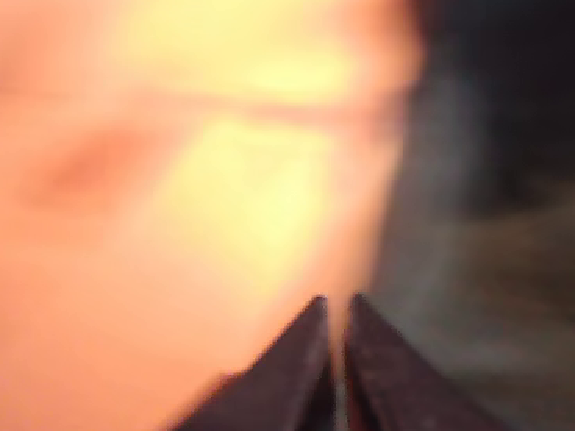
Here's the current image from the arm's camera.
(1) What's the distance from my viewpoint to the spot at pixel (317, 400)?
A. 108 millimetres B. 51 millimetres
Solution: A
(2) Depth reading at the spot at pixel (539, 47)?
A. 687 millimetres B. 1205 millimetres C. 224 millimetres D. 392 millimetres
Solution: C
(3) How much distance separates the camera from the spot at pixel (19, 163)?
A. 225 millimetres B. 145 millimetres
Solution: A
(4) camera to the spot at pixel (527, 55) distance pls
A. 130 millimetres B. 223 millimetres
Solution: B
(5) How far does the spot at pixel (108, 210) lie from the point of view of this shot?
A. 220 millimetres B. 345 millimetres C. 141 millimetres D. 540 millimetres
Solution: A
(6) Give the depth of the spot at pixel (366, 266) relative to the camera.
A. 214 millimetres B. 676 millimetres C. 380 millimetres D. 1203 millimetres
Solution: A
